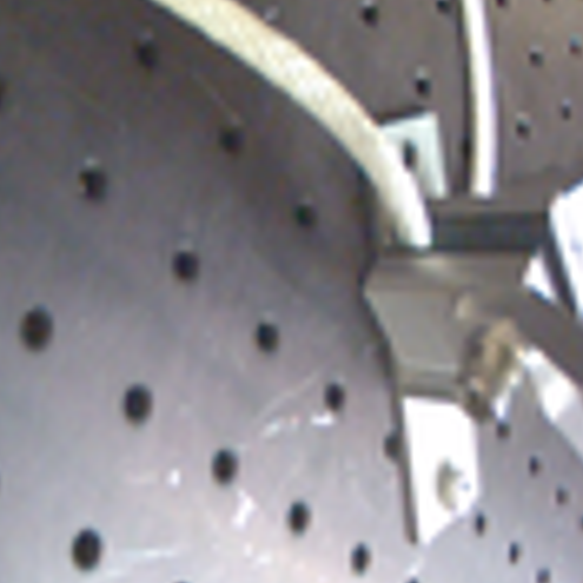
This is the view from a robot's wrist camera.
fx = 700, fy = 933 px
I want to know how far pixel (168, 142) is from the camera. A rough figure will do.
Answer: 14 centimetres.
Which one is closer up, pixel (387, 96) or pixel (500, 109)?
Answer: Pixel (387, 96).
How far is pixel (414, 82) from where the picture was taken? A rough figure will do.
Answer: 19 centimetres.
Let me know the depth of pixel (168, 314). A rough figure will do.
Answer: 14 centimetres.
